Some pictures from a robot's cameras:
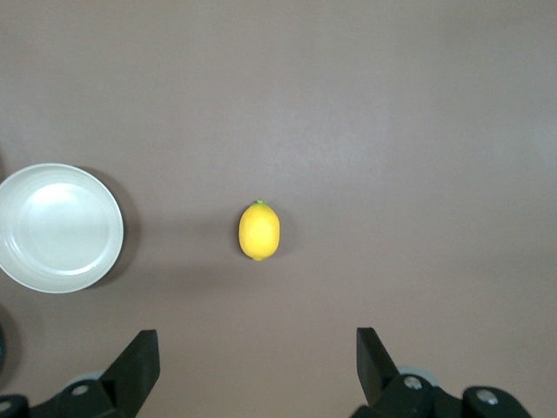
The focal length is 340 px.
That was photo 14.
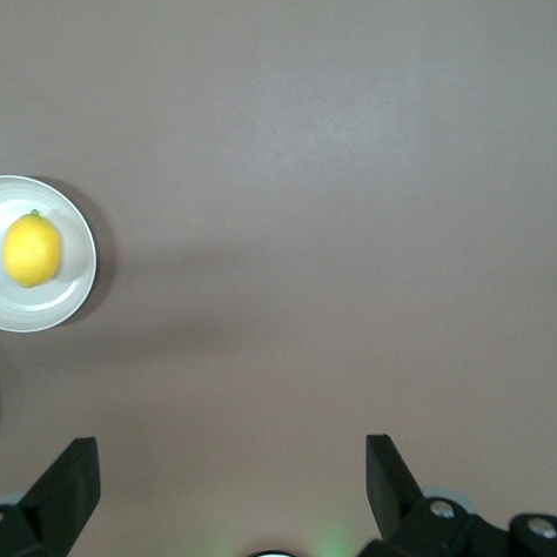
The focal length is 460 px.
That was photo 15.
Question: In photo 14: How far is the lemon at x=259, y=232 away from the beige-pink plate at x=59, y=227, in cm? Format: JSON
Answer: {"answer_cm": 31.5}

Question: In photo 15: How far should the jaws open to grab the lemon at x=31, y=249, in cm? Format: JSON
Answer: {"answer_cm": 6.9}

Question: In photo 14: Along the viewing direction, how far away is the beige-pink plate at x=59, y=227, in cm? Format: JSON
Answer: {"answer_cm": 52.0}

